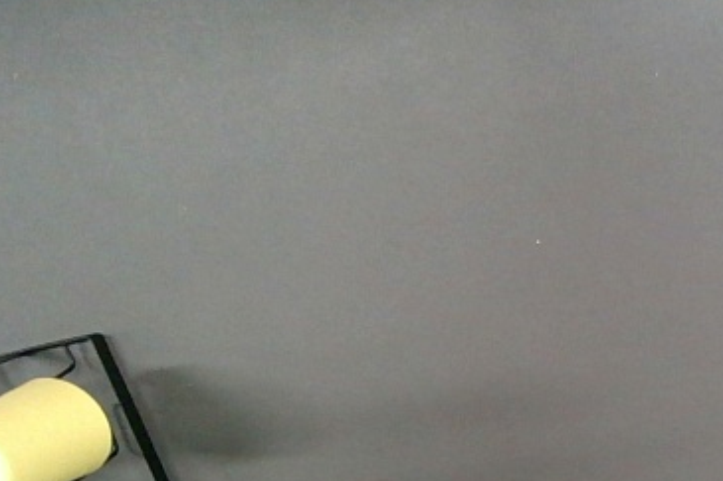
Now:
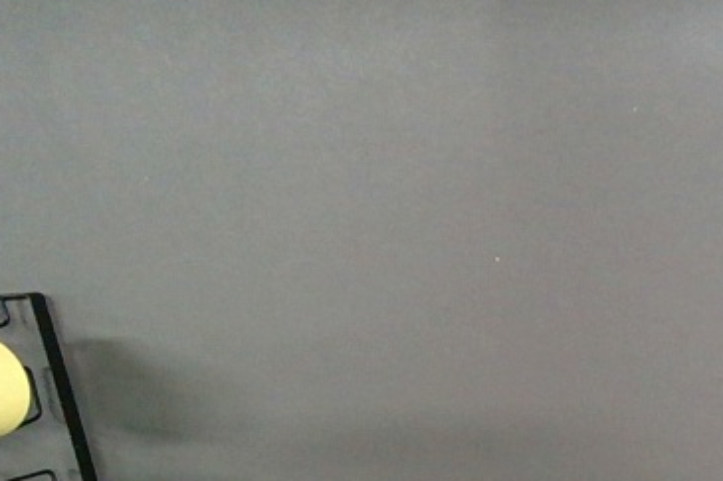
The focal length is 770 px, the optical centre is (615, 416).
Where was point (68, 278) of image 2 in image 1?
[123, 315]
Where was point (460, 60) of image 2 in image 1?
[477, 48]
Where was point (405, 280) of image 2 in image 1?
[449, 274]
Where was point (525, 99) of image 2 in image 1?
[546, 79]
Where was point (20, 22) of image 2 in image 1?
[42, 71]
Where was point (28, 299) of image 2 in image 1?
[89, 341]
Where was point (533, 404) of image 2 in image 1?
[589, 379]
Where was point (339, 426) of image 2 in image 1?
[403, 424]
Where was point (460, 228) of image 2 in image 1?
[497, 216]
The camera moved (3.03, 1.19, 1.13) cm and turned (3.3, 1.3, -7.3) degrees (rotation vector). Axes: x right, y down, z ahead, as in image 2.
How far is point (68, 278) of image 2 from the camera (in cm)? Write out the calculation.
In image 1: (123, 315)
Lens distortion: too large to triangulate
Estimated depth ≈ 58.4 cm
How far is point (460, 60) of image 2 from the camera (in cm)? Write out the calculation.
In image 1: (477, 48)
Lens distortion: small
Corrected for the turn = (477, 48) rotated by (-3.3, -1.3, 7.3) degrees = (507, 85)
Disparity in x = 507 - 460 = 47 px
Pixels from centre = 507 - 615 = -108 px
Depth = (focal length × move right - pixels from centre × move ahead) / disparity = (770 × 3.03 - (-108) × 1.13) / 47 = (2333.1 - (-122.04)) / 47 = 2455.14 / 47 = 52.2 cm
